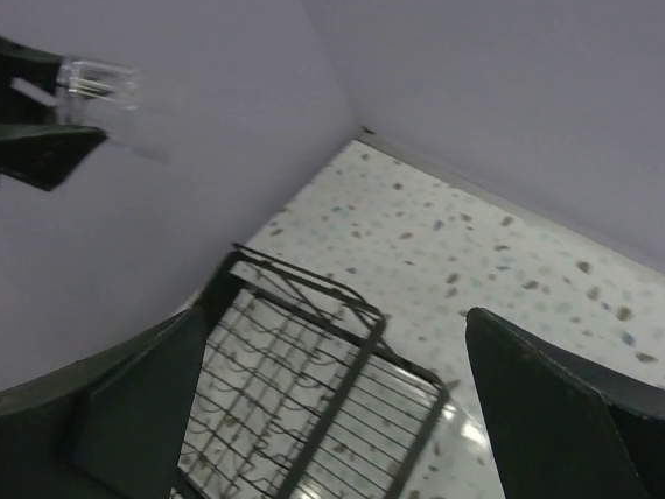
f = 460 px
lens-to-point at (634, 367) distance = 49.5 cm
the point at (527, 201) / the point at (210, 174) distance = 52.9 cm
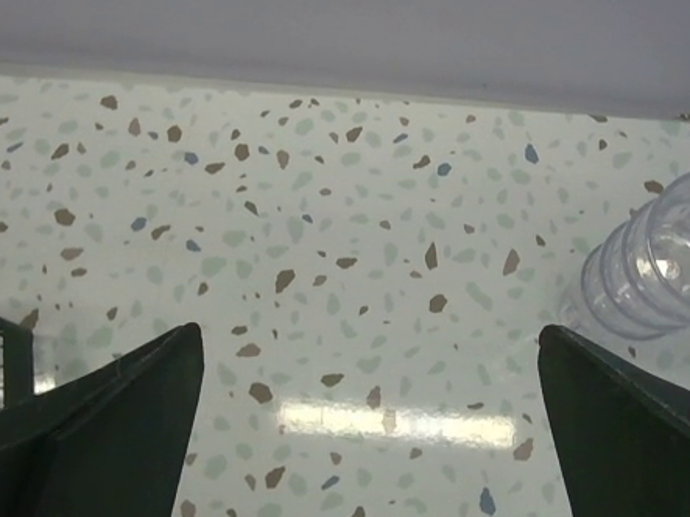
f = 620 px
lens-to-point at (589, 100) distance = 61.4 cm
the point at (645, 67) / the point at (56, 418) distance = 61.1 cm
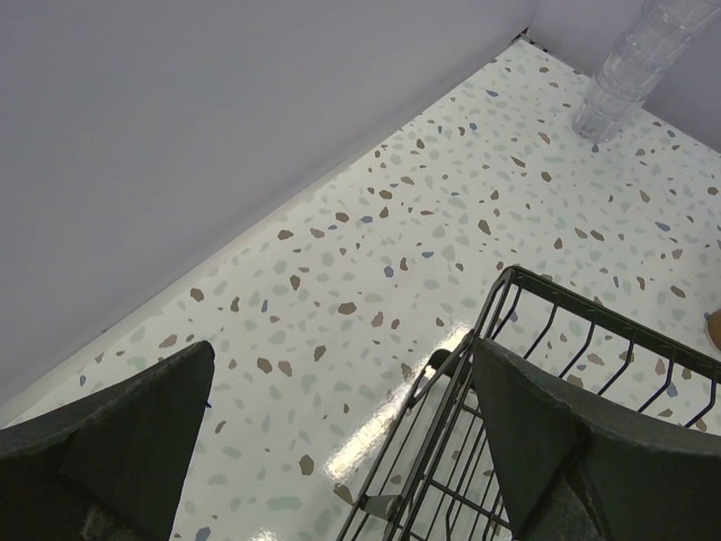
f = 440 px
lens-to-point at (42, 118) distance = 30.7 cm
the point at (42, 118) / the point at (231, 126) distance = 16.9 cm
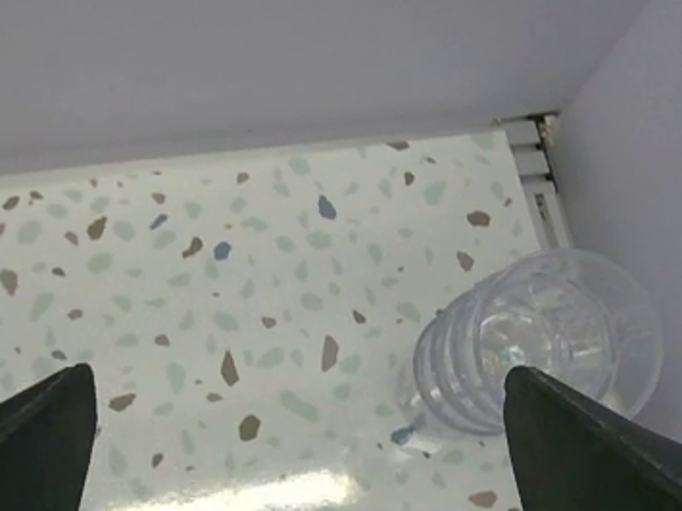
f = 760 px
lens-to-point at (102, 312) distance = 54.4 cm
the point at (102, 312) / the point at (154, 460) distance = 11.4 cm
